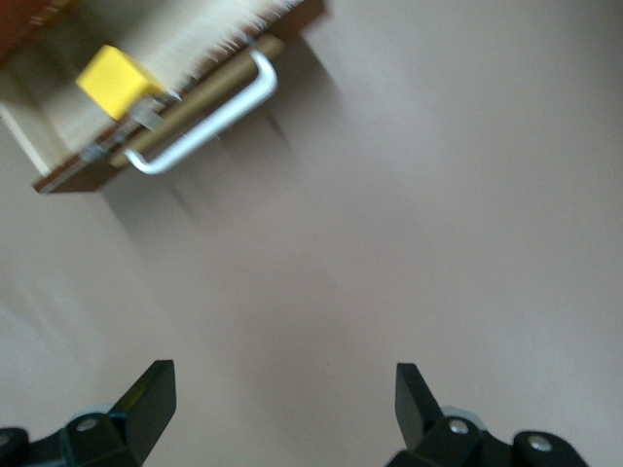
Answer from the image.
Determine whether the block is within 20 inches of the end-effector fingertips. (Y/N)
Y.
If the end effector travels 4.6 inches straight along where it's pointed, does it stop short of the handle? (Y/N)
Y.
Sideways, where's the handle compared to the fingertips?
Maybe 3.4 inches to the left.
